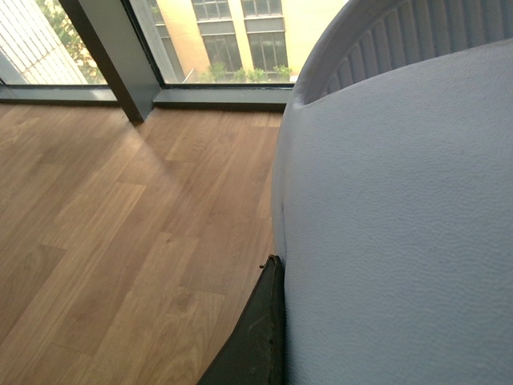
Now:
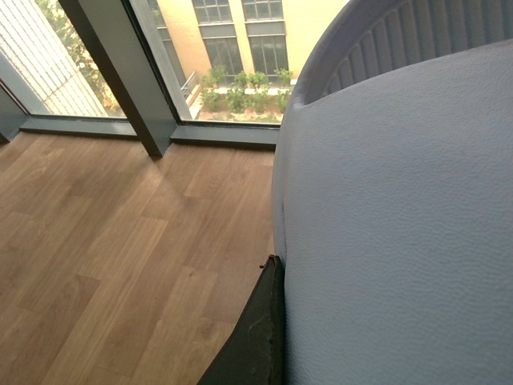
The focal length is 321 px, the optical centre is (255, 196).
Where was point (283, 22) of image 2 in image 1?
[282, 18]
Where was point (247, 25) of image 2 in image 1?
[246, 21]
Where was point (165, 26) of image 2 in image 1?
[163, 23]
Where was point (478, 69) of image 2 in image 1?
on the gripper
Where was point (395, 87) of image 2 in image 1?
on the gripper
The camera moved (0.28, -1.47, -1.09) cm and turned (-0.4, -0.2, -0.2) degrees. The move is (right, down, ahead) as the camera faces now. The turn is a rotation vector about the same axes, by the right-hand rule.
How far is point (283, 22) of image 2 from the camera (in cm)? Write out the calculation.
Match in image 1: (282, 18)
Lens distortion: small
With the camera's turn undone = (282, 18) rotated by (0.4, 0.2, 0.2) degrees = (284, 15)
Parallax in y = 15 − 22 = -7 px, too small to triangulate
Depth by eye ≈ 97.8 cm
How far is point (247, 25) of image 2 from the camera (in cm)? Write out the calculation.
Match in image 1: (246, 21)
Lens distortion: small
With the camera's turn undone = (246, 21) rotated by (0.4, 0.2, 0.2) degrees = (248, 18)
Parallax in y = 18 − 25 = -7 px, too small to triangulate
Depth by eye ≈ 102.1 cm
